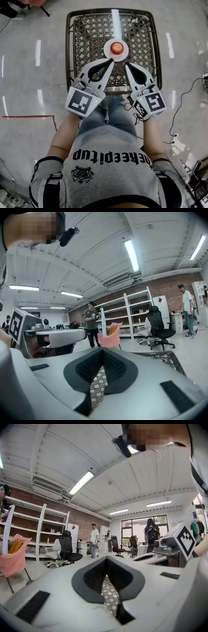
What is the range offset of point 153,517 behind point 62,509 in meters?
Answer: ~0.83 meters
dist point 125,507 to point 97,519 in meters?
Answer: ~1.95 meters
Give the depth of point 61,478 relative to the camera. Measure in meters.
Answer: ~1.35 meters
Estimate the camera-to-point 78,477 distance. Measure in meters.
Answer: ~1.44 meters
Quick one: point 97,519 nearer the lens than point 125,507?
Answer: No
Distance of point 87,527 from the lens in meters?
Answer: ~3.41 meters
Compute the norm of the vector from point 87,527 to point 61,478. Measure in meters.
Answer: ~2.60 meters
